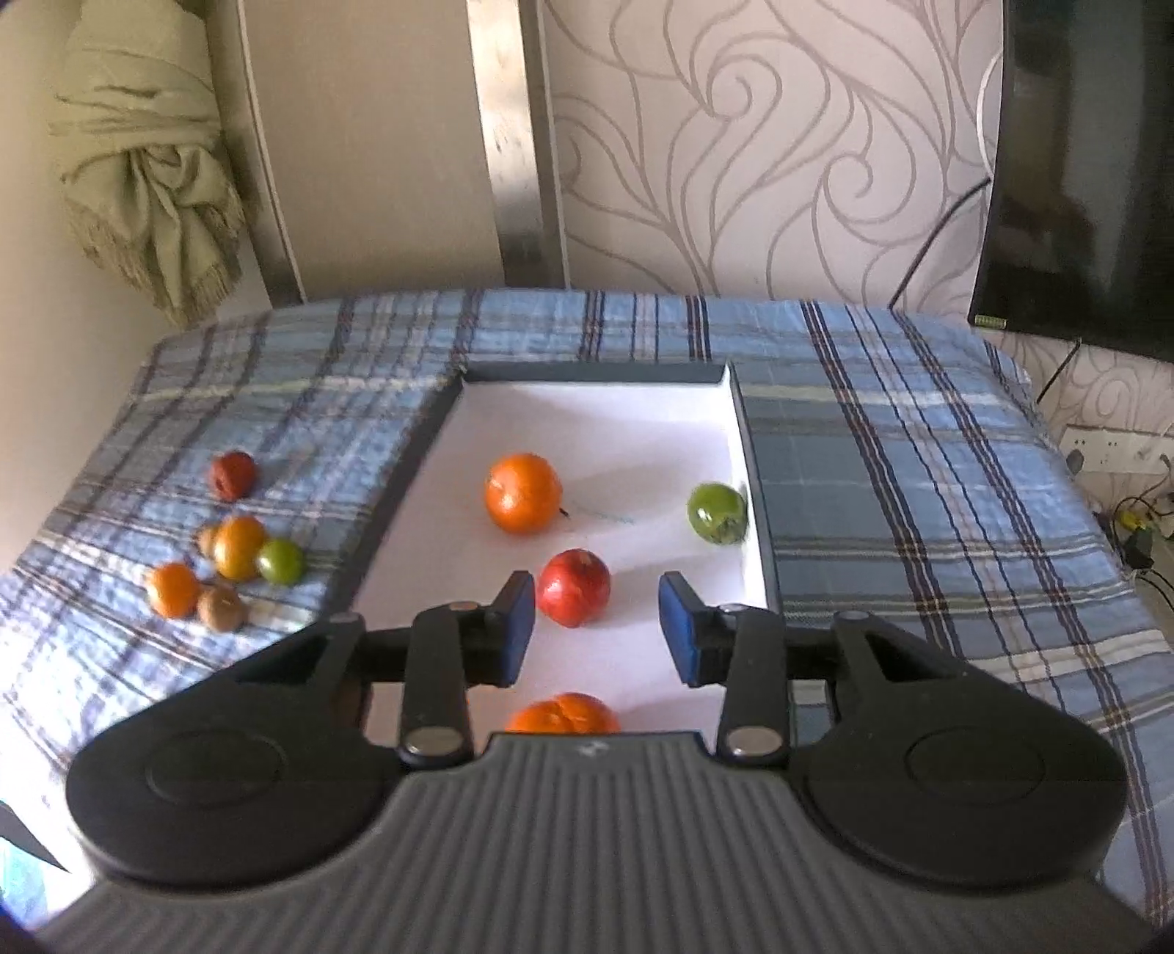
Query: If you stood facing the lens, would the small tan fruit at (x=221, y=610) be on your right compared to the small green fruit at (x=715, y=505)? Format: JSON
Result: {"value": "yes"}
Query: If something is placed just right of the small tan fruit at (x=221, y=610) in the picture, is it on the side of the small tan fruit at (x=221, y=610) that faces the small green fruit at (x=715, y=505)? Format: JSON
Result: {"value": "yes"}
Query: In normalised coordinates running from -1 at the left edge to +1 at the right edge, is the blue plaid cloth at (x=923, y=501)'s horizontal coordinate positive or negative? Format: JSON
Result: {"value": "positive"}
